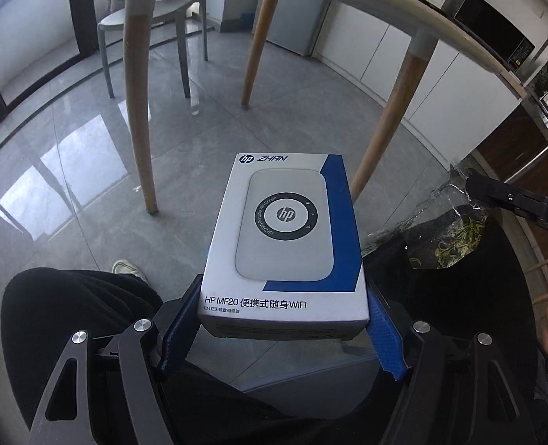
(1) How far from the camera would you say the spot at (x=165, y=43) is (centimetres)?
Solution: around 114.1 cm
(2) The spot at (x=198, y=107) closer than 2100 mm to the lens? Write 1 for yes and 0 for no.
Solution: 1
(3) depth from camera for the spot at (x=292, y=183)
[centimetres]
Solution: around 13.5 cm
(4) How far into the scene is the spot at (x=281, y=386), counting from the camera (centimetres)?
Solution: around 21.1 cm
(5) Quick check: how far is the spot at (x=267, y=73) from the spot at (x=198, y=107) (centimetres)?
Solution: around 45.8 cm
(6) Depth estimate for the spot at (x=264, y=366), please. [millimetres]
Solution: around 571 mm
